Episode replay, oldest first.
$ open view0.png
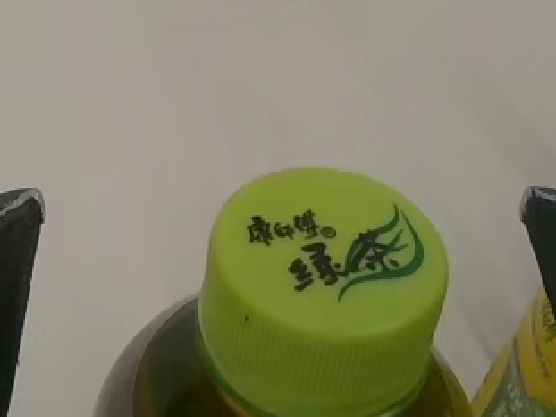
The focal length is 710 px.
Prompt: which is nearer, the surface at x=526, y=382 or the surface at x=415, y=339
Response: The surface at x=415, y=339.

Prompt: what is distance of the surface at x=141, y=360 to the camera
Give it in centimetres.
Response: 10.9 cm.

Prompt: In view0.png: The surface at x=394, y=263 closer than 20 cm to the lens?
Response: Yes.

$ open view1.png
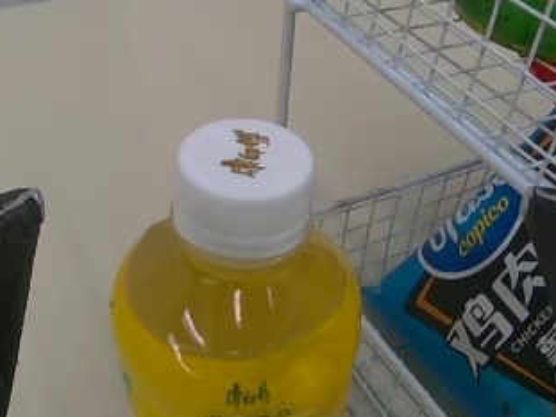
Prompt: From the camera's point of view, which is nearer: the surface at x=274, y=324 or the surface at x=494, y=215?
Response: The surface at x=274, y=324.

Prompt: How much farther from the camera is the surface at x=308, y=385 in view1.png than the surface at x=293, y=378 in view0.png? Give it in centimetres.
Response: 8.5 cm.

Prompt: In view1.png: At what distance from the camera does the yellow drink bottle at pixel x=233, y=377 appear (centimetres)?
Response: 15.8 cm.

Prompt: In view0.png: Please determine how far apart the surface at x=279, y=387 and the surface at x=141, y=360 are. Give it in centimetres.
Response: 3.5 cm.

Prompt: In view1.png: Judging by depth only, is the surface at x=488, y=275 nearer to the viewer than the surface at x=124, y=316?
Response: No.

